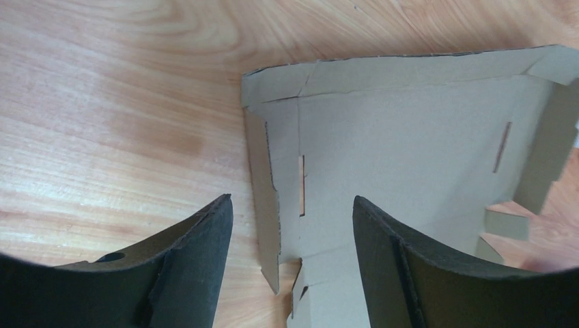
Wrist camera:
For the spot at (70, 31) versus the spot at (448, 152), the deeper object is the spot at (448, 152).
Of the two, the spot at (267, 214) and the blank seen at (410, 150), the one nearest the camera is the spot at (267, 214).
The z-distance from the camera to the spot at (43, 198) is 14.8 centimetres.
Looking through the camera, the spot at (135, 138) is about 15.5 centimetres away.
